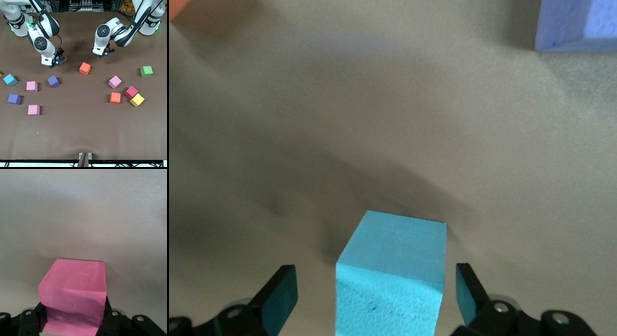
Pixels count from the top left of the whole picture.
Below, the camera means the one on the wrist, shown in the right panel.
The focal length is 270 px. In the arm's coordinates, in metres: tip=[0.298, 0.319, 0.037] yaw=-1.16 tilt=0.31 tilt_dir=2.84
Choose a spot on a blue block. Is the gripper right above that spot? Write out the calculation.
Blue block: at (393, 273)
Where the gripper would land: (377, 267)
Offset right in the image ≈ 0.015 m
Offset up in the image ≈ 0.014 m, after correcting for the viewing angle (in raw pixels, the point is below the landing spot)
Image right, in the arm's axes = (cos(yaw), sin(yaw)) = (cos(-1.16), sin(-1.16)) = (0.399, -0.917)
Image up, in the arm's axes = (-sin(yaw), cos(yaw)) = (0.917, 0.399)
Move = offset right * image right + offset up * image up = 0.015 * (0.399, -0.917) + 0.014 * (0.917, 0.399) = (0.019, -0.008) m
Goal = tip + move = (0.298, 0.319) + (0.019, -0.008) = (0.317, 0.311) m
Distance to move = sqrt(0.019^2 + (-0.008)^2) = 0.021 m
Lined up (within 0.02 m)? 0.021 >= 0.02, so no
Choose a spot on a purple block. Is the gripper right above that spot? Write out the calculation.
Purple block: at (578, 25)
Where the gripper would land: (377, 267)
Offset right in the image ≈ 0.081 m
Offset up in the image ≈ 0.127 m
Image right, in the arm's axes = (cos(yaw), sin(yaw)) = (cos(-1.16), sin(-1.16)) = (0.399, -0.917)
Image up, in the arm's axes = (-sin(yaw), cos(yaw)) = (0.917, 0.399)
Move = offset right * image right + offset up * image up = 0.081 * (0.399, -0.917) + 0.127 * (0.917, 0.399) = (0.149, -0.024) m
Goal = tip + move = (0.298, 0.319) + (0.149, -0.024) = (0.447, 0.295) m
Distance to move = sqrt(0.149^2 + (-0.024)^2) = 0.151 m
Lined up (within 0.02 m)? 0.151 >= 0.02, so no
